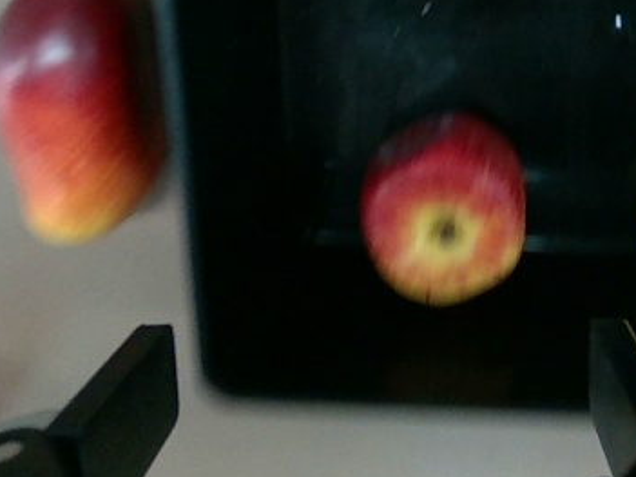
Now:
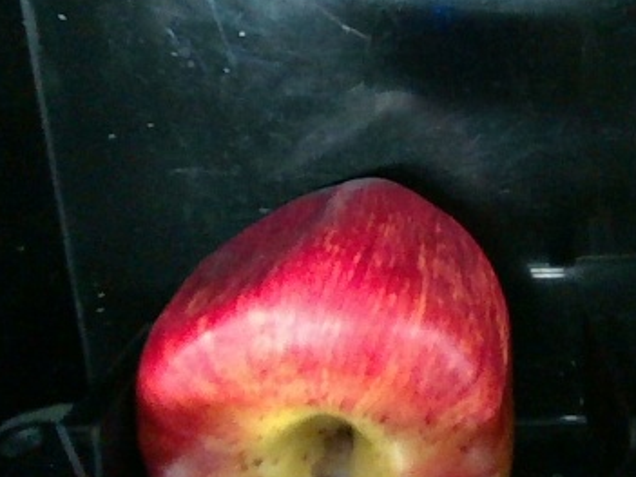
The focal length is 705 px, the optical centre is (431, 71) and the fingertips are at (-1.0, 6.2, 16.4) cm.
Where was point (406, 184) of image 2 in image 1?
[474, 113]
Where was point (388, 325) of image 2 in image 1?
[474, 173]
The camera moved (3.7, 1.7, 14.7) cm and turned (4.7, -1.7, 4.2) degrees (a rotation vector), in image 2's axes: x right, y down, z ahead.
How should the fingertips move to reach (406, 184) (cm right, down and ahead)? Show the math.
Match in image 1: (474, 113)
Lens distortion: small
With the camera's turn undone = (474, 113) rotated by (-4.7, 1.7, -4.2) degrees = (501, 167)
Shift in x = 501 - 406 = 95 px
Pixels from centre = 501 - 431 = 70 px
Depth = (focal length · move right - pixels from centre · move ahead) / shift = (705 · 3.7 - 70 · 14.7) / 95 = (2608.5 - 1029) / 95 = 1579.5 / 95 = 16.6 cm
Right of the camera = (x - centre x) · depth / focal length = (406 - 431) · 16.6 / 705 = -0.6 cm
Down from the camera = (y - centre y) · depth / focal length = (184 - 71) · 16.6 / 705 = 2.7 cm
Offset = (right, down, depth) - fingertips = (-0.6, 2.7, 16.6) - (-1.0, 6.2, 16.4) = (0.4, -3.5, 0.2) cm
Would the fingertips close on that exact spot? no
